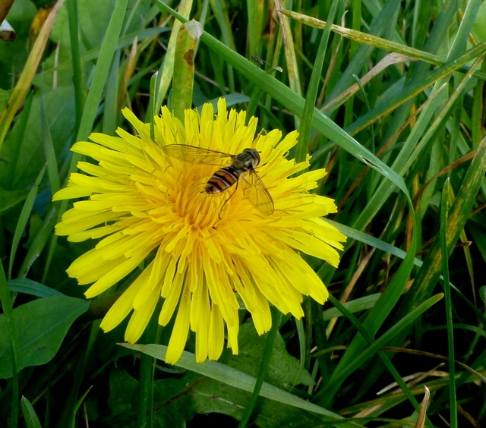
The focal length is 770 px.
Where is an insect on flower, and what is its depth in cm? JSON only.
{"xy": [228, 172], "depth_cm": 10.7}
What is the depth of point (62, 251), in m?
0.121
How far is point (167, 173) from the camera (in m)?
0.106
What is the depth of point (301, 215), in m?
0.104
